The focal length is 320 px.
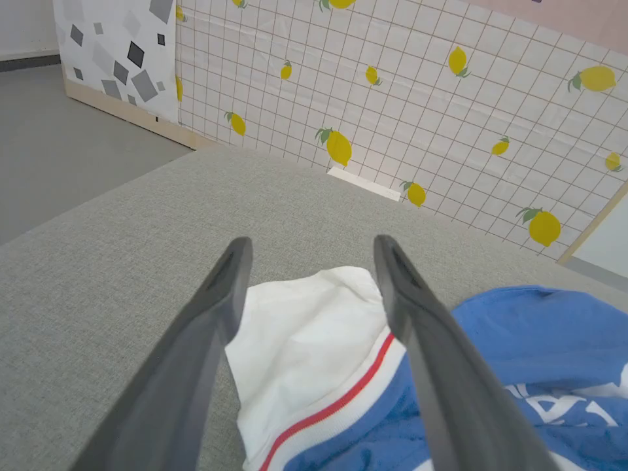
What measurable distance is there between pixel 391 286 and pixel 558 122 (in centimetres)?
88.2

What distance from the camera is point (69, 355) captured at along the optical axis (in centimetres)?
18.3

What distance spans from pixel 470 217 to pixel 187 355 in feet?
3.187

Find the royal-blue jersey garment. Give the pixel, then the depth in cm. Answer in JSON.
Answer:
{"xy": [538, 341], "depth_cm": 26.5}

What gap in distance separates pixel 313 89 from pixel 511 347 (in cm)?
80.9

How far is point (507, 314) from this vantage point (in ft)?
0.930

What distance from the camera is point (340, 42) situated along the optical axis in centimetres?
78.8

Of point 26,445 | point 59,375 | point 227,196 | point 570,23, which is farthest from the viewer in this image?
point 570,23

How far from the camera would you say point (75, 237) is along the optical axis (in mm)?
263

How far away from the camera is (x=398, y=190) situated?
3.112 ft

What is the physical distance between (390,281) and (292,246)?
0.217 m

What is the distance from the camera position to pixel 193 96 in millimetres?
1020

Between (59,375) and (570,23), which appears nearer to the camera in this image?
(59,375)

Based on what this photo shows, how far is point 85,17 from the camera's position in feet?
3.253

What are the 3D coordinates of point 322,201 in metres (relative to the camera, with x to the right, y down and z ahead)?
(0.010, -0.041, 0.382)

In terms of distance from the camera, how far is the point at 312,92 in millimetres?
881

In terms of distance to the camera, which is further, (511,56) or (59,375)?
(511,56)

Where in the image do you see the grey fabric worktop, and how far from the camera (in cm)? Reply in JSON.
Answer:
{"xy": [48, 314], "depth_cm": 20.1}

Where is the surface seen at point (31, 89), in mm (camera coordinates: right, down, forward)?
(-1211, -626, 1253)
